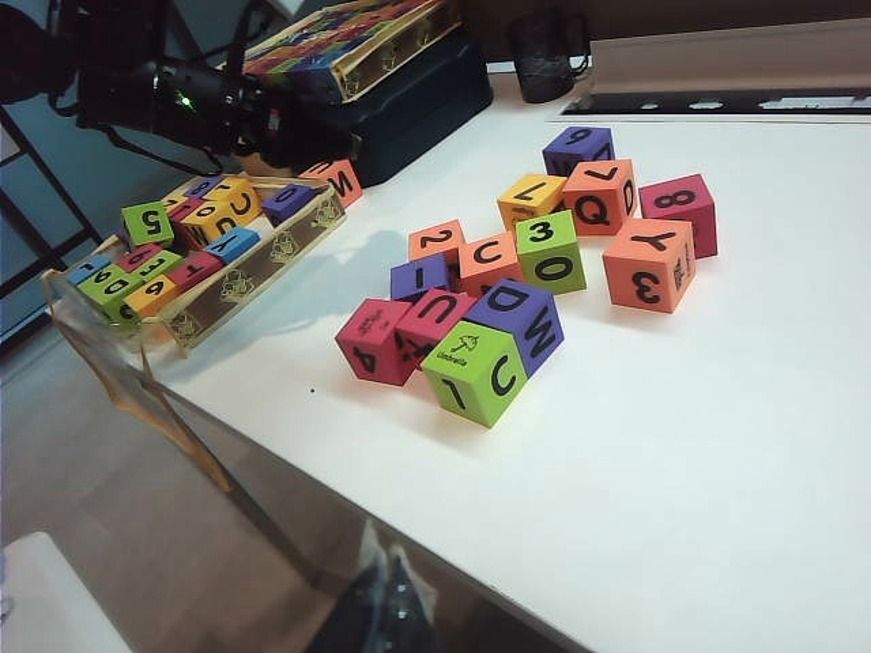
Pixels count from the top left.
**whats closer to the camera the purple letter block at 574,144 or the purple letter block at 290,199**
the purple letter block at 574,144

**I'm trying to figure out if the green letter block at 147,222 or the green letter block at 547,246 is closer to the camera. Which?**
the green letter block at 547,246

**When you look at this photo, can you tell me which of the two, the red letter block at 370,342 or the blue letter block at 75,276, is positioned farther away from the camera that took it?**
the blue letter block

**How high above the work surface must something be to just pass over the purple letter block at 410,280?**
0.05 m

